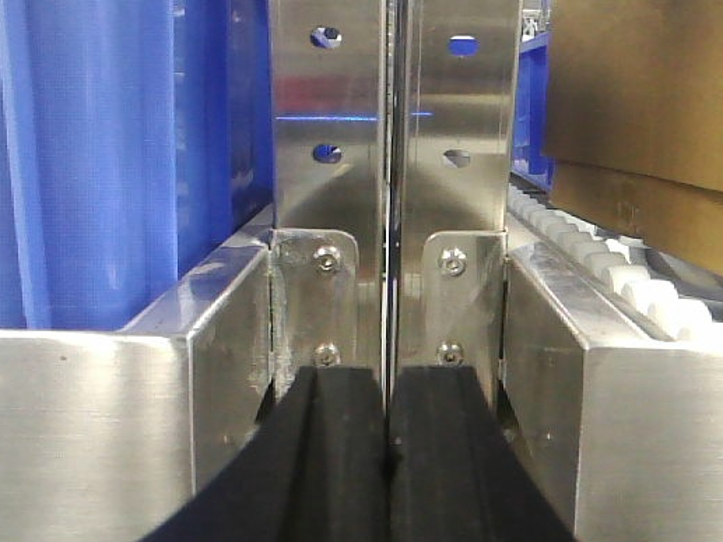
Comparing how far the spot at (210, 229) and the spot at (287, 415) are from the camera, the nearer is the spot at (287, 415).
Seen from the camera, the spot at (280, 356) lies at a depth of 32.5cm.
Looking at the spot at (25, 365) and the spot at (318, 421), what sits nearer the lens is the spot at (318, 421).
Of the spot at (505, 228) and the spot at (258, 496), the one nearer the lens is the spot at (258, 496).
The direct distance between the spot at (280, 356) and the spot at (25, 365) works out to 14.8cm.
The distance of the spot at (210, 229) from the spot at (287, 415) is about 25.8cm.
